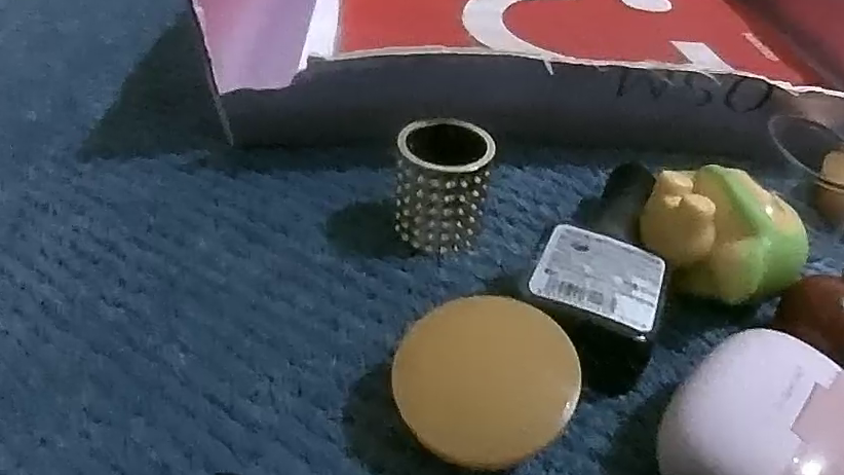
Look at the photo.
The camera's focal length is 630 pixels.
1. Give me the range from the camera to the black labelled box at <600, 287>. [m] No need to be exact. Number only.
0.14
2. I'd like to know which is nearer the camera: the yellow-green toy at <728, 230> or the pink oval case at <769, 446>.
pink oval case
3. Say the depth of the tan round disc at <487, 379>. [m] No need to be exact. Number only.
0.13
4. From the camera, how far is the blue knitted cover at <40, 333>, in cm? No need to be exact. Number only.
15
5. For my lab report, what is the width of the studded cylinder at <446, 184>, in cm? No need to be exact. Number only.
2
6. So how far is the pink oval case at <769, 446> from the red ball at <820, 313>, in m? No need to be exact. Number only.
0.05
